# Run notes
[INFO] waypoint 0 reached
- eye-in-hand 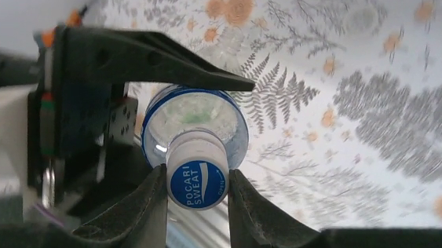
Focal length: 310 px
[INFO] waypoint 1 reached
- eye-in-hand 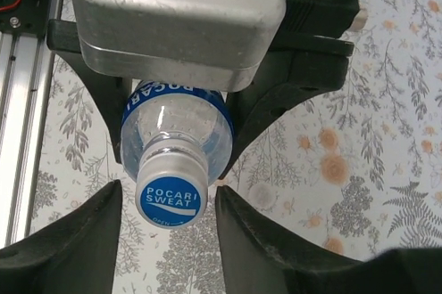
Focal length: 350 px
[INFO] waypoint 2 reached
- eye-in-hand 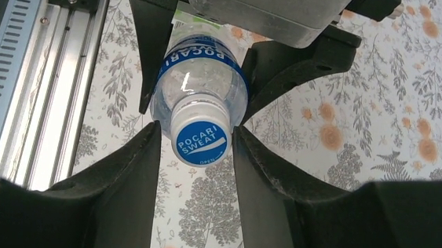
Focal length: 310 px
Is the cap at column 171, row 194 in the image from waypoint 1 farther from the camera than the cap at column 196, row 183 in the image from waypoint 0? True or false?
True

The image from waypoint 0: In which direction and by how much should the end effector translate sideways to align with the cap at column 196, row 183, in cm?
Left 0.1 cm

